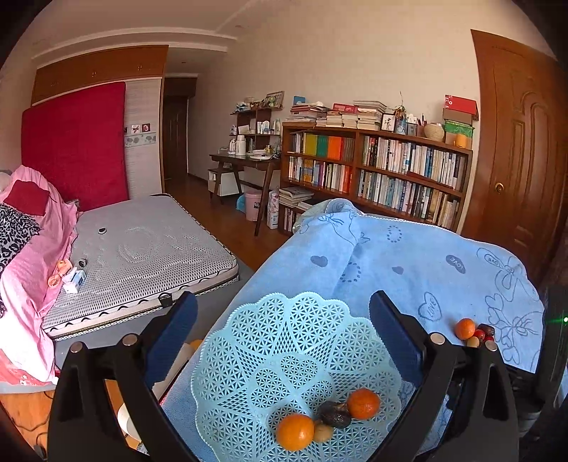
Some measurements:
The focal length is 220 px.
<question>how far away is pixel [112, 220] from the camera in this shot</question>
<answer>Maybe 141.5 centimetres.</answer>
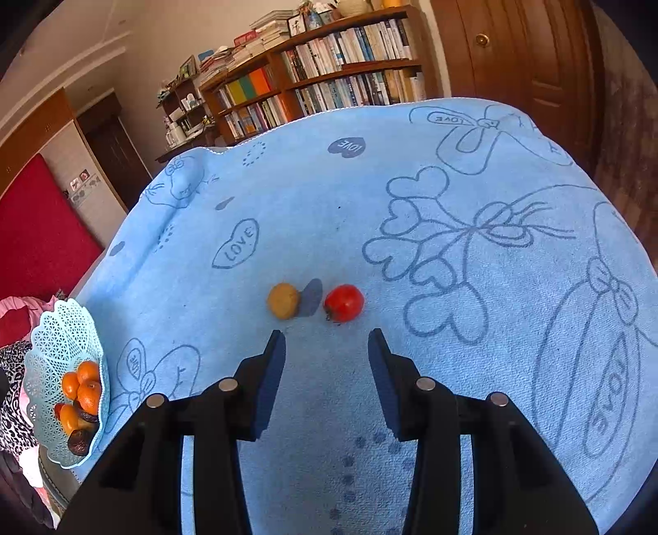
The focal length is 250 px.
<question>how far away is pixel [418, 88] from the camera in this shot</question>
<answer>Maybe 84.6 centimetres.</answer>
